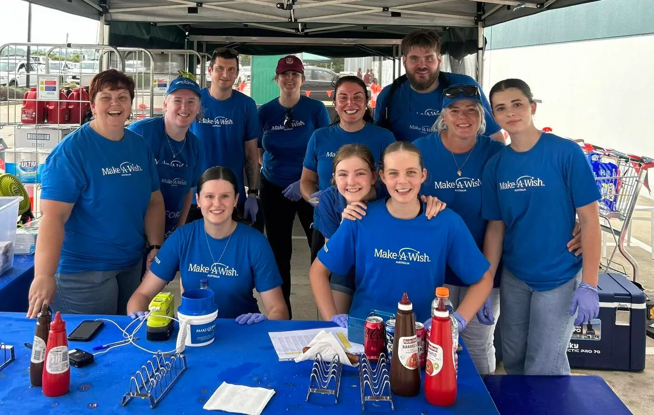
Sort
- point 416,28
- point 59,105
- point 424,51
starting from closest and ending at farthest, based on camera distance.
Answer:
point 424,51, point 59,105, point 416,28

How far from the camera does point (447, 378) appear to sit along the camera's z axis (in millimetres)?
1565

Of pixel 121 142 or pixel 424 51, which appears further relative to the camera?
pixel 424 51

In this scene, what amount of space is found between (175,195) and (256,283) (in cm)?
110

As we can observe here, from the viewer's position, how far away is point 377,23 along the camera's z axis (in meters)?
5.52

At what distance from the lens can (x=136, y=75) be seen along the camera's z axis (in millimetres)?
5570

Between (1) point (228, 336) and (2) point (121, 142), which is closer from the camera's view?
(1) point (228, 336)

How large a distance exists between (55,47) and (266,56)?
5586mm

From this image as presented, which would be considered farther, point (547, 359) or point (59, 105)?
point (59, 105)

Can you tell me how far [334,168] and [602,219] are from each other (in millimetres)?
3536

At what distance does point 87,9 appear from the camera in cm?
474

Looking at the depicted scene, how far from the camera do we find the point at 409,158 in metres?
2.21

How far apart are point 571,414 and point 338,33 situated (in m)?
7.42

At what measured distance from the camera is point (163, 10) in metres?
5.14

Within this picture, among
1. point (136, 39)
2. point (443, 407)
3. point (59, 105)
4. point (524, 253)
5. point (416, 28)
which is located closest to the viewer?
point (443, 407)

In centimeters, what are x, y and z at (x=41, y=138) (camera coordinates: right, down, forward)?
(-246, -59, 470)

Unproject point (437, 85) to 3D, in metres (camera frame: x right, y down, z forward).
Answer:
(0.68, -0.76, 3.38)

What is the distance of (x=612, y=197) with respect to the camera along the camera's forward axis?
14.7 ft

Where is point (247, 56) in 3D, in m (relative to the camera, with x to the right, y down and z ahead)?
(-1.57, -2.98, 10.82)

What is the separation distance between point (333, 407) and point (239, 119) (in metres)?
2.76

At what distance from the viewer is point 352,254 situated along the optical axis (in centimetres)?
227

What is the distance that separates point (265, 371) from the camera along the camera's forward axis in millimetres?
1756

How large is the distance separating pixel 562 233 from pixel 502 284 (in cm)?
40
